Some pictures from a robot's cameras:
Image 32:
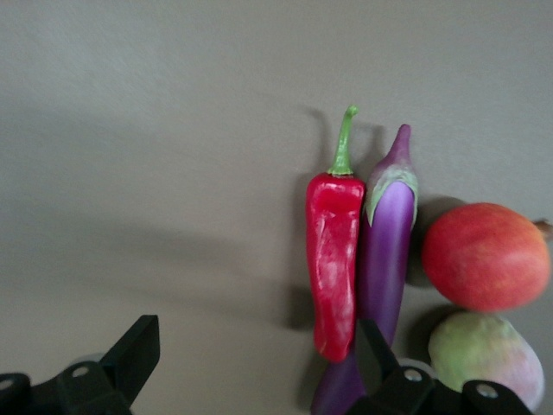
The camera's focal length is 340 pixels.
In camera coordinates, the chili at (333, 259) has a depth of 23 cm.
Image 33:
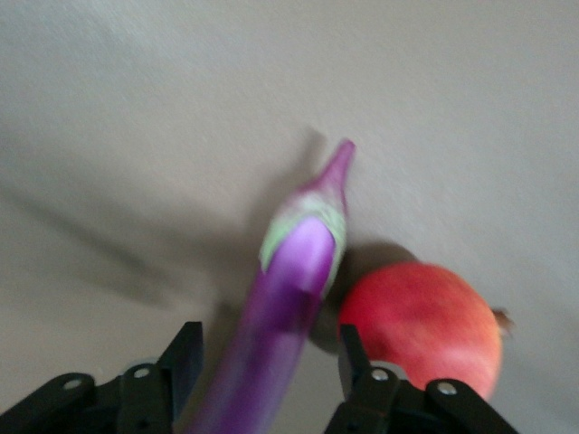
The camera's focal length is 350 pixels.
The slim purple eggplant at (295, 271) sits 15 cm from the camera.
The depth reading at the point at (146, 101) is 17 cm.
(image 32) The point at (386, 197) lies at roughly 22 cm from the camera.
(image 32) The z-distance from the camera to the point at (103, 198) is 25 cm.
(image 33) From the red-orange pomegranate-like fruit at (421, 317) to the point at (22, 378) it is 21 cm.
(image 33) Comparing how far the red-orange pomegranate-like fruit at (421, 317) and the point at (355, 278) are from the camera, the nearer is the red-orange pomegranate-like fruit at (421, 317).
